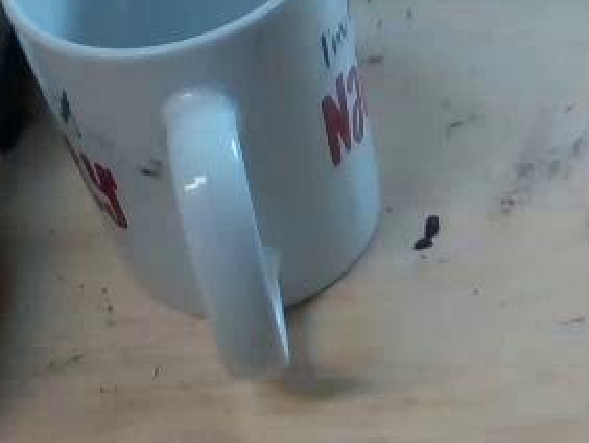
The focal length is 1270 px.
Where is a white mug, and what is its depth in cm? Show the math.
Pixel: (176, 5)
Edge pixels: (69, 143), (361, 94)
Size in pixels = √((361 − 69)² + (143 − 94)²) = 296 px
Real size ≈ 7.7 cm
Depth = focal length × real size ÷ size in pixels = 1270 × 7.7 ÷ 296 = 33.0 cm
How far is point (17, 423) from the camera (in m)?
0.35
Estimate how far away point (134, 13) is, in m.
0.35
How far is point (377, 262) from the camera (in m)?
0.37
